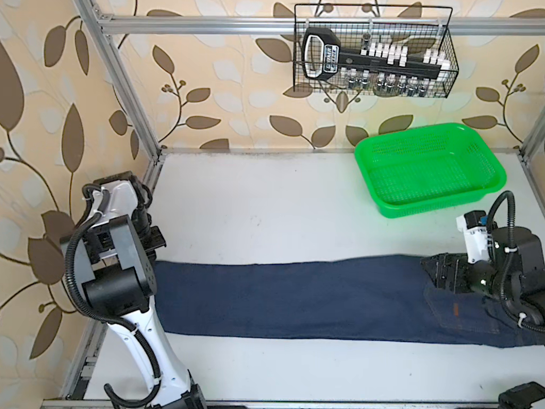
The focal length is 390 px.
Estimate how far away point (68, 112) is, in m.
0.860
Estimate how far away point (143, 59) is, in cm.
103.1
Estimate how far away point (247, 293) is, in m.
0.931
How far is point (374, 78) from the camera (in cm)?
90.1
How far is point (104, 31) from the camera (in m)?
0.936
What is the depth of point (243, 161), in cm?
121.8
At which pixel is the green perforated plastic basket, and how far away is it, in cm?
(409, 171), 117.4 cm
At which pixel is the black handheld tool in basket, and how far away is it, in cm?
(323, 57), 86.7 cm
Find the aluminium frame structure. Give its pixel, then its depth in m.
(102, 27), 0.932 m
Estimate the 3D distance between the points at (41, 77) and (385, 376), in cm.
94.2
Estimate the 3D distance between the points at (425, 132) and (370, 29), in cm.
37.9
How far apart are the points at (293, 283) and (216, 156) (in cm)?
49.8
